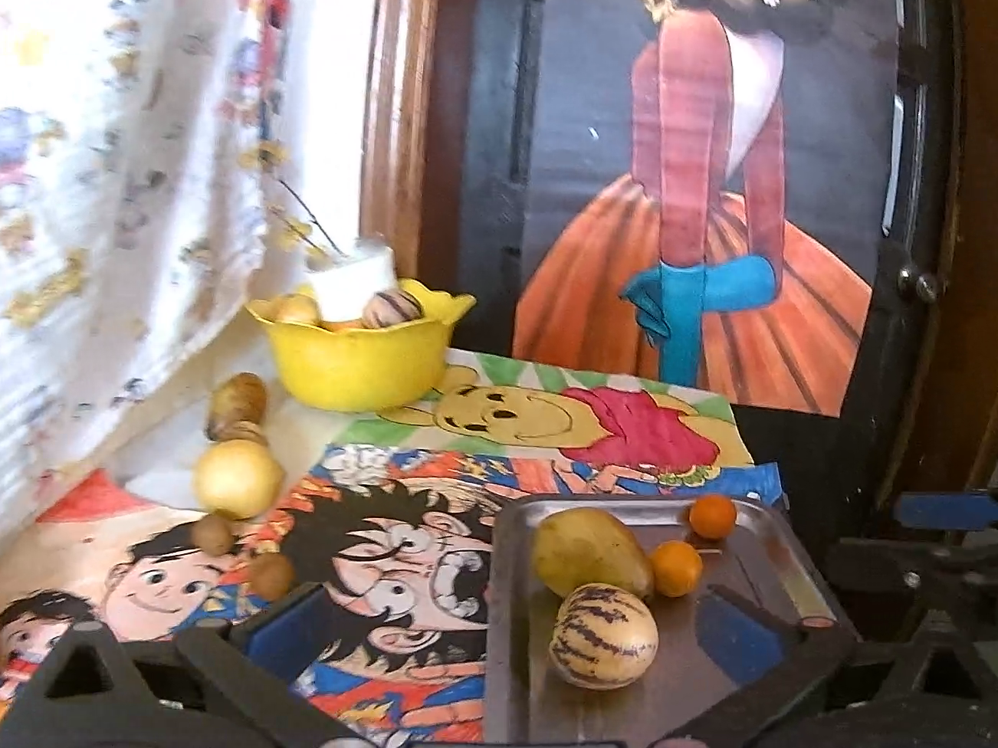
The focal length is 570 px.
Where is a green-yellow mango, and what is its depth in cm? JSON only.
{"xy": [590, 552], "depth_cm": 29.6}
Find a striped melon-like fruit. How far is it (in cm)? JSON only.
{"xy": [603, 645], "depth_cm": 23.9}
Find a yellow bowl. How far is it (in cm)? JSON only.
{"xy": [356, 364], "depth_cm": 47.7}
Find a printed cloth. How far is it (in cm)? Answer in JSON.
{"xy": [73, 188], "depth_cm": 23.0}
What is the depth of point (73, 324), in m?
0.26
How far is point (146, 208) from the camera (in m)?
0.34
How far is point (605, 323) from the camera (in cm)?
88.0
